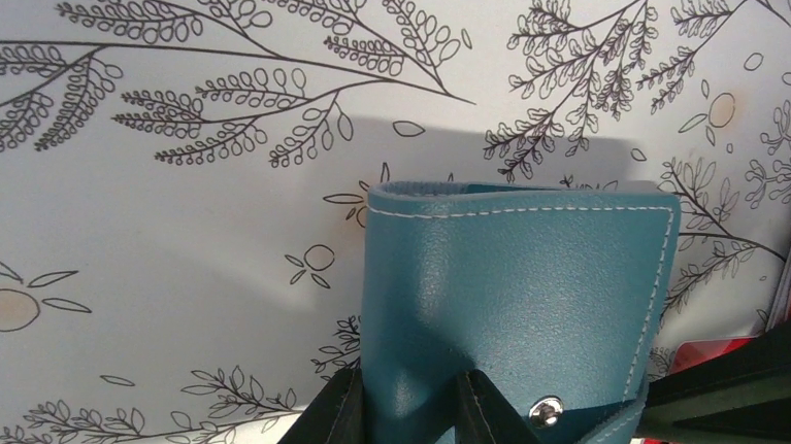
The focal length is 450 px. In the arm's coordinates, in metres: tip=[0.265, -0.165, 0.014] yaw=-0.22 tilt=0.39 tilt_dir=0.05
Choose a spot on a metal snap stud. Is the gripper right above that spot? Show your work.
Metal snap stud: at (546, 411)
Going straight down, the gripper lands at: (412, 393)
Offset right in the image ≈ 0.030 m
Offset up in the image ≈ -0.010 m
Image right, in the arm's axes = (cos(yaw), sin(yaw)) = (cos(-0.22), sin(-0.22)) = (0.976, -0.218)
Image up, in the arm's axes = (-sin(yaw), cos(yaw)) = (0.218, 0.976)
Move = offset right × image right + offset up × image up = 0.030 × (0.976, -0.218) + (-0.010) × (0.218, 0.976) = (0.027, -0.016) m
New position = tip + move = (0.265, -0.165) + (0.027, -0.016) = (0.292, -0.181) m
Length of the move = √(0.027² + (-0.016)²) = 0.031 m
Lined up (within 0.02 m)? 0.031 ≥ 0.02, so no
